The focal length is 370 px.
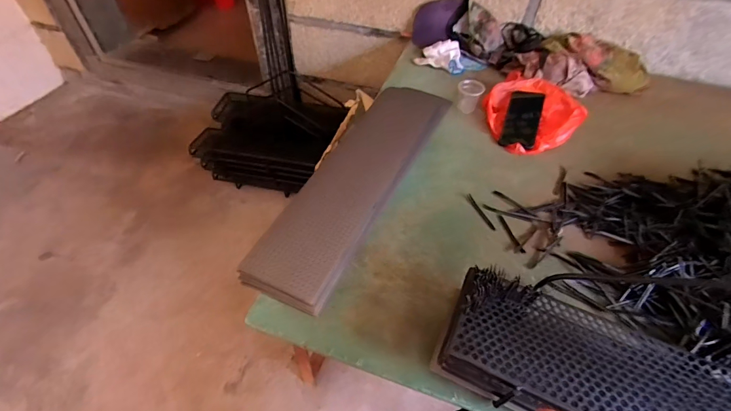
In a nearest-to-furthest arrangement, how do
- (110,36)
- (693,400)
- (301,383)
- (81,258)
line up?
(693,400) → (301,383) → (81,258) → (110,36)

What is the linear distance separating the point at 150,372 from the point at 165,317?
6.47 inches

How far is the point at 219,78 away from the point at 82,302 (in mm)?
1044

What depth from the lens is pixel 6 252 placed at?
1.281 meters

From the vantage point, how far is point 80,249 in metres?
1.302

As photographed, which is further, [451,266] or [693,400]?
[451,266]

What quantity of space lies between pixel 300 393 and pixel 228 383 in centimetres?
20.5

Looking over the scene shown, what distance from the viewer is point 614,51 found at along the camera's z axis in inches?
35.24

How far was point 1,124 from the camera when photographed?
66.93 inches

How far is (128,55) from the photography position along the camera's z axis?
182.4 cm

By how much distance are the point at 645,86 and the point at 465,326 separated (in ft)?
2.583

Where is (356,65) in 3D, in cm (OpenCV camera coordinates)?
(-3.2, -50.7, 132.7)

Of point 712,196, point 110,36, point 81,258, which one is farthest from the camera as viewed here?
point 110,36

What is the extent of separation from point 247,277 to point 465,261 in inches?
14.43

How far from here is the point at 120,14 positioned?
1718 mm

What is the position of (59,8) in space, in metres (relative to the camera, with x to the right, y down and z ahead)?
(-1.326, -0.857, 1.596)

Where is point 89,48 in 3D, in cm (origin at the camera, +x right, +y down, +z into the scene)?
(-128.8, -73.5, 171.5)

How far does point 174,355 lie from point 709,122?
143.5 cm

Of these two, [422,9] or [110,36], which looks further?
[110,36]

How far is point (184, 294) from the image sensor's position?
3.867 feet

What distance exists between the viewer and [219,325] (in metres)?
1.107

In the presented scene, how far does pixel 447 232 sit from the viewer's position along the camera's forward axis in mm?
679

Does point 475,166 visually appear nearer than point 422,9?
Yes
